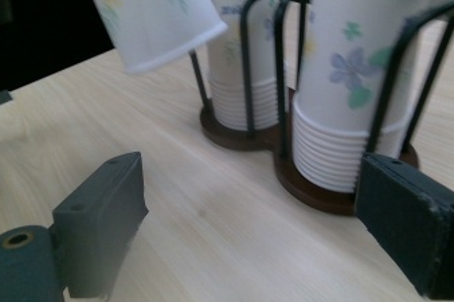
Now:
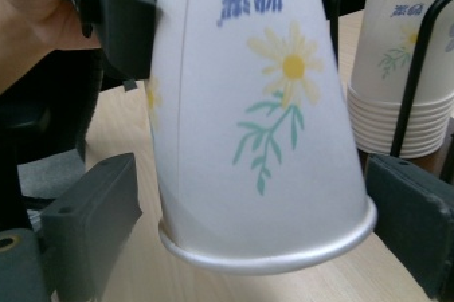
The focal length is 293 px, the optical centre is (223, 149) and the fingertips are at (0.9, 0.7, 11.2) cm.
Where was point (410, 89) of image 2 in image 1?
[246, 74]
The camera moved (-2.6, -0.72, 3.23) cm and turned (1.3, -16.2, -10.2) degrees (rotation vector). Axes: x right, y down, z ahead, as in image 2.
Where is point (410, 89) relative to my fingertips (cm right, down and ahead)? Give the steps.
In image 1: (246, 74)
Lens distortion: small
Corrected for the turn = (246, 74) rotated by (-1.3, 16.2, 10.2) degrees = (347, 89)
Shift in x = 347 - 410 = -63 px
Pixels from centre = 347 - 223 = 124 px
Depth = (focal length × move right - pixels from centre × move ahead) / shift = (293 × (-2.6) - 124 × 3.23) / (-63) = (-761.8 - 400.52) / (-63) = -1162.32 / (-63) = 18.4 cm
Right of the camera = (x - centre x) × depth / focal length = (410 - 223) × 18.4 / 293 = 11.7 cm
Down from the camera = (y - centre y) × depth / focal length = (89 - 149) × 18.4 / 293 = -3.8 cm
From the fingertips = (right, down, depth) - fingertips = (11.7, -3.8, 18.4) - (0.9, 0.7, 11.2) = (10.8, -4.5, 7.2) cm
Between the fingers? no
